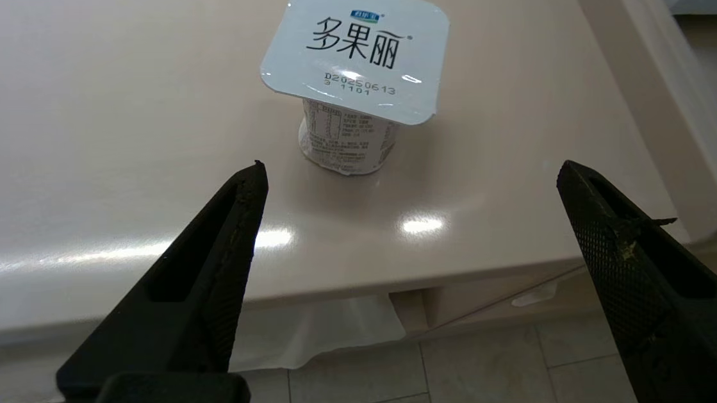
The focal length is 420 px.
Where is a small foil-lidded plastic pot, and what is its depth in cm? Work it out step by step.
Position in the image: (355, 56)
Endpoints: (267, 51), (436, 103)
Size in pixels = sqrt((436 - 267)**2 + (103 - 51)**2) = 177 px
Actual size ~ 6.3 cm
Distance from the camera = focal length * actual size / size in pixels = 420 * 6.3 / 177 = 14.9 cm
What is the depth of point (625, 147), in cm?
23.7
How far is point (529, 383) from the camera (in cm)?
104.1
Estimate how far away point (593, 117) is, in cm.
24.3
